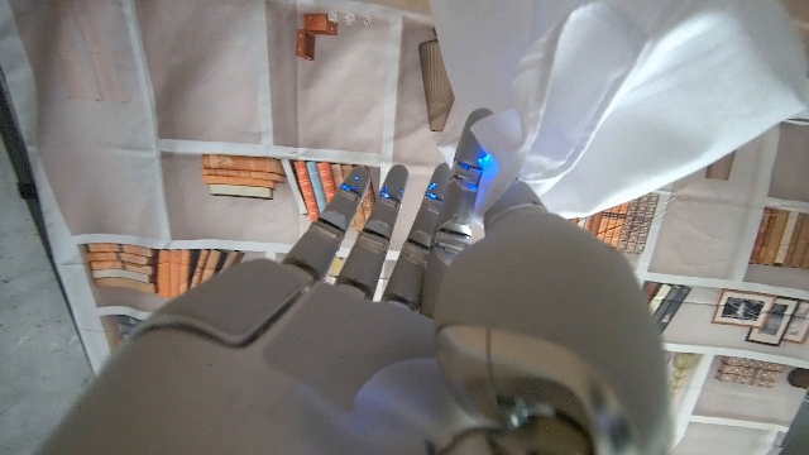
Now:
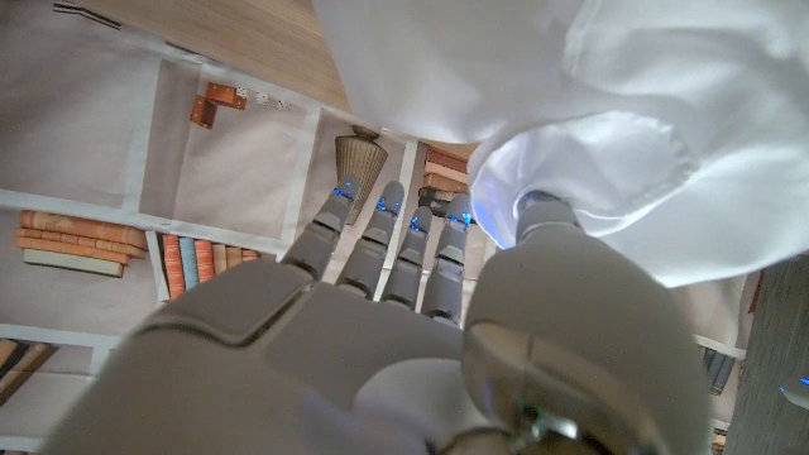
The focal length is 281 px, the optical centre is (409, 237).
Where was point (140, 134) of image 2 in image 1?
[263, 76]
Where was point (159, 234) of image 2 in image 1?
[291, 161]
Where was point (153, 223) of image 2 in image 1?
[285, 152]
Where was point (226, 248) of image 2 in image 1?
[341, 166]
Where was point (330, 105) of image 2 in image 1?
[410, 11]
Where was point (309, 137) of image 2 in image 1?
[394, 49]
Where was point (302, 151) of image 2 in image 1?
[391, 65]
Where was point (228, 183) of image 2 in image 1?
[334, 109]
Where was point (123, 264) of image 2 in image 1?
[271, 189]
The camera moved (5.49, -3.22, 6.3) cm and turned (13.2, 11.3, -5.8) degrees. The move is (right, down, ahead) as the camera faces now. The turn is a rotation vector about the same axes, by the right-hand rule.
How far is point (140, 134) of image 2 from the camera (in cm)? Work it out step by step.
In image 1: (263, 76)
Lens distortion: small, but non-square pixels can throw off triangulation
Estimated depth ≈ 35.9 cm
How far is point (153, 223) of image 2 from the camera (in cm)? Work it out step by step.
In image 1: (285, 152)
Lens distortion: small
With the camera's turn undone = (285, 152) rotated by (-13.2, -11.3, 5.8) degrees = (227, 198)
Shift in x = 227 - 153 = 74 px
Pixels from centre = 227 - 409 = -182 px
Depth = (focal length × move right - pixels from centre × move ahead) / shift = (281 × 5.49 - (-182) × 6.3) / 74 = (1542.69 - (-1146.6)) / 74 = 2689.29 / 74 = 36.3 cm
